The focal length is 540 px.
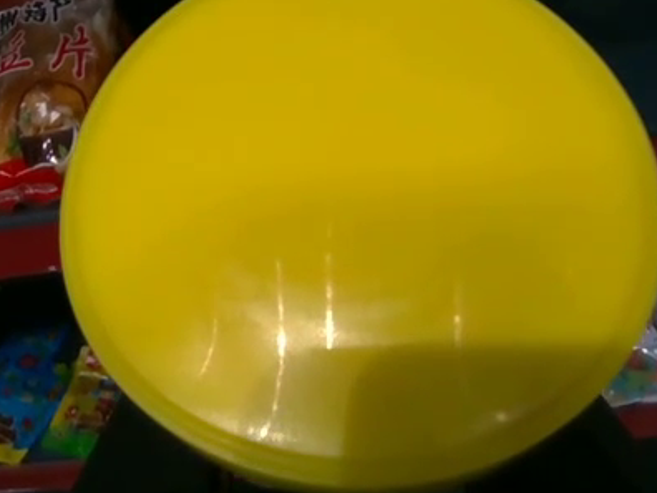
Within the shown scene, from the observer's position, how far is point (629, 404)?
68.5cm

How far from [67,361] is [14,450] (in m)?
0.145

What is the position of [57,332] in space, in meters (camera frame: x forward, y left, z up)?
(0.859, 0.445, -0.143)

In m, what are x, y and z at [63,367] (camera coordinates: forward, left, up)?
(0.824, 0.417, -0.192)

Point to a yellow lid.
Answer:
(362, 214)

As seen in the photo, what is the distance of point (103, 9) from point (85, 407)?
54.1 centimetres

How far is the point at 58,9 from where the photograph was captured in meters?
0.477

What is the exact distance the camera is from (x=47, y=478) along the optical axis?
2.440 ft

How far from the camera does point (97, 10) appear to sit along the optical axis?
486 mm

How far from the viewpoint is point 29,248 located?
1.431 feet

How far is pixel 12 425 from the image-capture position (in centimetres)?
76.2

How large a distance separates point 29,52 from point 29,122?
2.64 inches

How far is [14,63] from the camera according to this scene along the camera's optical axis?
45.5 centimetres

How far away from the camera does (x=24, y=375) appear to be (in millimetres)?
813
